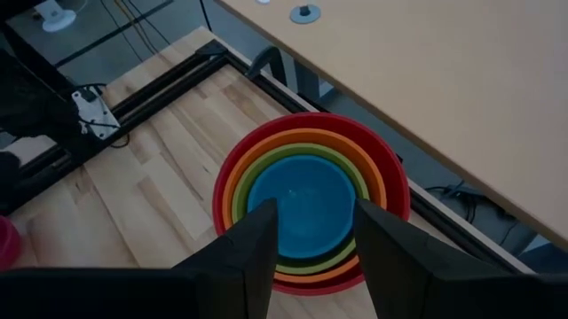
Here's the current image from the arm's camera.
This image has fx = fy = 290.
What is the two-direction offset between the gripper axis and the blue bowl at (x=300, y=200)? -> 1.0 centimeters to the right; 16.0 centimeters down
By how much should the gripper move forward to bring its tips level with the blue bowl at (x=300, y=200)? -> 30.3 centimeters
